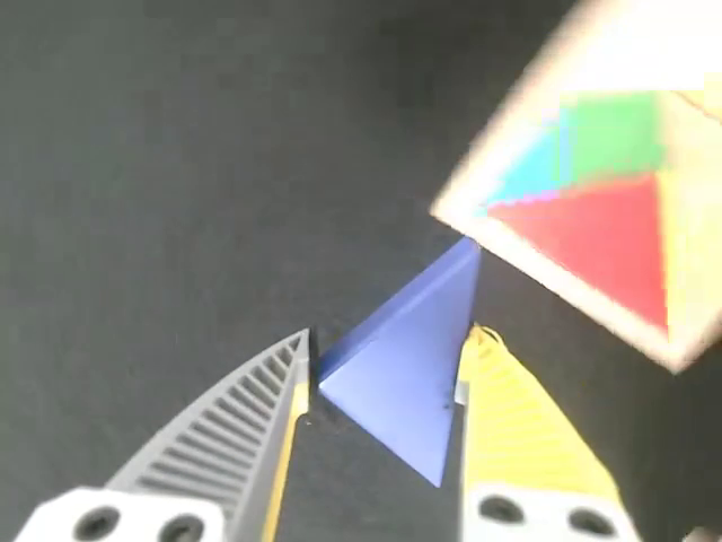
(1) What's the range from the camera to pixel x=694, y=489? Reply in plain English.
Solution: The camera sees pixel x=694, y=489 at a depth of 23.9 centimeters.
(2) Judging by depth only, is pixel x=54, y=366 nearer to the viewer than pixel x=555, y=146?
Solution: Nope.
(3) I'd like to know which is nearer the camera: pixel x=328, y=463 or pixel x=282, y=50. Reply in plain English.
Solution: In the depth comparison of pixel x=328, y=463 and pixel x=282, y=50, the closer one is pixel x=282, y=50.
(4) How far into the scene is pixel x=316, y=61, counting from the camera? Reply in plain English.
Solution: From the viewpoint of this photo, pixel x=316, y=61 is 20.2 centimeters away.
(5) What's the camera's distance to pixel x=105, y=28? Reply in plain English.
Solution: In this image, the depth of pixel x=105, y=28 is roughly 21.1 centimeters.
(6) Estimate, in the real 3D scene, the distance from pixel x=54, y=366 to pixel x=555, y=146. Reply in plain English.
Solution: In the real scene, pixel x=54, y=366 and pixel x=555, y=146 are separated by 26.7 centimeters, point to point.
